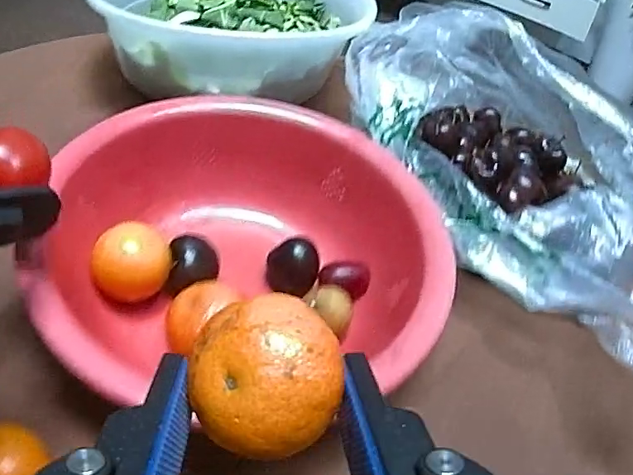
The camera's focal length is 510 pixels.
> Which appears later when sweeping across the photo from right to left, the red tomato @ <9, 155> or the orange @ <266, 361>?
the red tomato
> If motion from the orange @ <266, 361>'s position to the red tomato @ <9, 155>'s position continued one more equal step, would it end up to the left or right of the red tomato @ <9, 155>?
left
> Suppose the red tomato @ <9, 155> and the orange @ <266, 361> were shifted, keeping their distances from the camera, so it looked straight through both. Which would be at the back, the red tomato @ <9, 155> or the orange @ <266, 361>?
the red tomato
